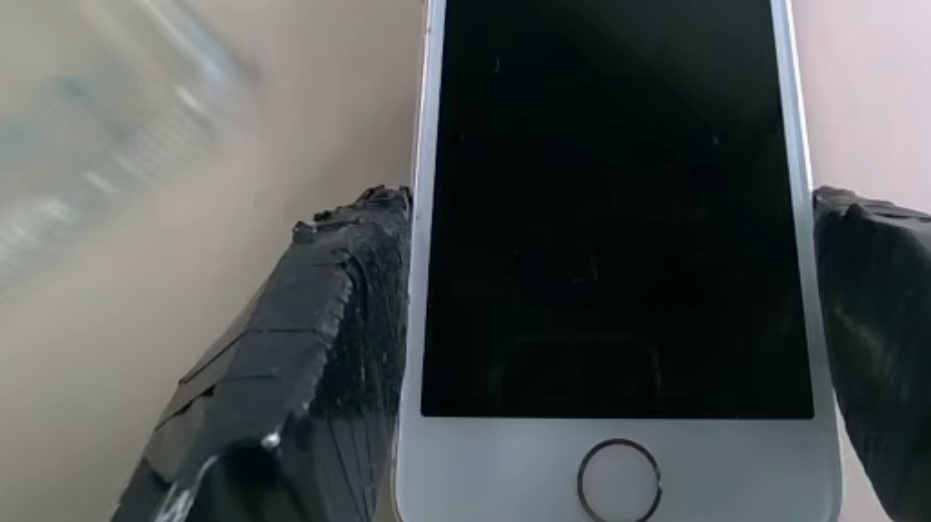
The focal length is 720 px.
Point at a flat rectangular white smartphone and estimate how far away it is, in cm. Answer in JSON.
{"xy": [610, 180], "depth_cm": 9.7}
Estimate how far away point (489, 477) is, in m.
0.085
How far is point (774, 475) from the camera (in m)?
0.083
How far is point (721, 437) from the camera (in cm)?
8.5
